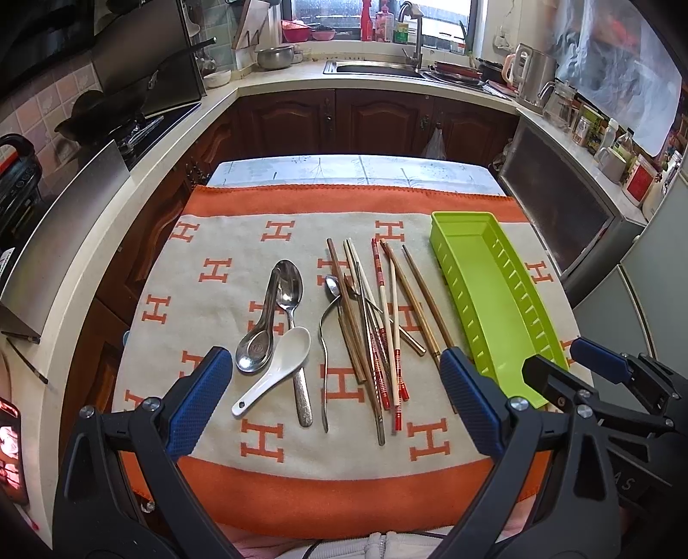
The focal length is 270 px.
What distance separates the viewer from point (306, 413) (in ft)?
0.788

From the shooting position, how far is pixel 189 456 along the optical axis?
0.198 m

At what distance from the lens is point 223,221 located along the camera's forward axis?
1.341 feet

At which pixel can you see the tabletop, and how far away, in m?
(352, 169), 0.512 m

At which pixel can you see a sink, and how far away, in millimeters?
[378, 68], 893 millimeters

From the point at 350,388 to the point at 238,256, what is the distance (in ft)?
0.784

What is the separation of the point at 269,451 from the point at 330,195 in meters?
0.393

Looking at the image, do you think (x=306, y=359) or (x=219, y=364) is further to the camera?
(x=306, y=359)

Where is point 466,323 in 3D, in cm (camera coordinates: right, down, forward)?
(15.5, 6.4, 28.7)

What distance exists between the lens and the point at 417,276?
33.9cm

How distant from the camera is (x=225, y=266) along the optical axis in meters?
0.353

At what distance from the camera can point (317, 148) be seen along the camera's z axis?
3.016 feet

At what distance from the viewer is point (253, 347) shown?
283 mm

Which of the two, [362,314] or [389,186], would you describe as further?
[389,186]

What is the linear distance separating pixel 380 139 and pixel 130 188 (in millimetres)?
834

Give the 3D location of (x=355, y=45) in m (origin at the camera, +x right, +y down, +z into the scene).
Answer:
(0.092, -1.116, 0.961)

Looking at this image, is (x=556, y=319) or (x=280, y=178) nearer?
(x=556, y=319)

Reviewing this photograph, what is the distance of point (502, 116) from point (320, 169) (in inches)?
32.07

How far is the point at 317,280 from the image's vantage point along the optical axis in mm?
341

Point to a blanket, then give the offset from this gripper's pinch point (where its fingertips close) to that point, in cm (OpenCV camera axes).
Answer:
(301, 485), offset (-3.4, 17.4, 6.2)
